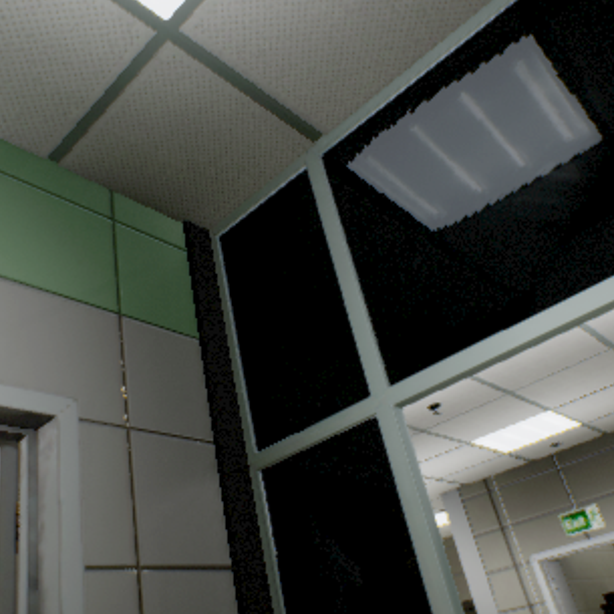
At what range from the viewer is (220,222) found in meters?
3.29

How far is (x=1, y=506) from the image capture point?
81.3 inches

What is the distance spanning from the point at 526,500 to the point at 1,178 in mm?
8162

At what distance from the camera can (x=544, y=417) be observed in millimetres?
7335

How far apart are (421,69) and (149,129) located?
115 cm

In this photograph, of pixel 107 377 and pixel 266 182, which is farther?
pixel 266 182

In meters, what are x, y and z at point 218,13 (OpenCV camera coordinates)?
(-0.33, -1.05, 2.32)

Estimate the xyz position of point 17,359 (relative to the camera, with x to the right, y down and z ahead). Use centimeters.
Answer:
(-99, 18, 211)

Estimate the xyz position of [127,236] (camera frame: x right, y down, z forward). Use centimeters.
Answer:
(-82, -32, 286)

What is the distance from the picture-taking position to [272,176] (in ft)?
10.2

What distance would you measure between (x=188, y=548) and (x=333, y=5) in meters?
2.05

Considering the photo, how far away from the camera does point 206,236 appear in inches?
129

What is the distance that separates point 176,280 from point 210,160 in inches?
22.6

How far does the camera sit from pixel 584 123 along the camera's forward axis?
2.20 m

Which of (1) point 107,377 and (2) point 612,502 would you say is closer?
(1) point 107,377

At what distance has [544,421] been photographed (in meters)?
7.47

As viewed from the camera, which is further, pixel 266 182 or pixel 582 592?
pixel 582 592

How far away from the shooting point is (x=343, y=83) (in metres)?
2.72

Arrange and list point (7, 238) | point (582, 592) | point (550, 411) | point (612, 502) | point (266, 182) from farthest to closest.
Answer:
point (582, 592), point (612, 502), point (550, 411), point (266, 182), point (7, 238)

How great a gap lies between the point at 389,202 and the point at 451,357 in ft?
2.42

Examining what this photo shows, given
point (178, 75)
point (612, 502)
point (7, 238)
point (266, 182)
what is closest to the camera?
point (7, 238)

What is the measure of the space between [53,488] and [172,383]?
28.8 inches

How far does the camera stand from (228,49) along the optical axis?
2452 millimetres
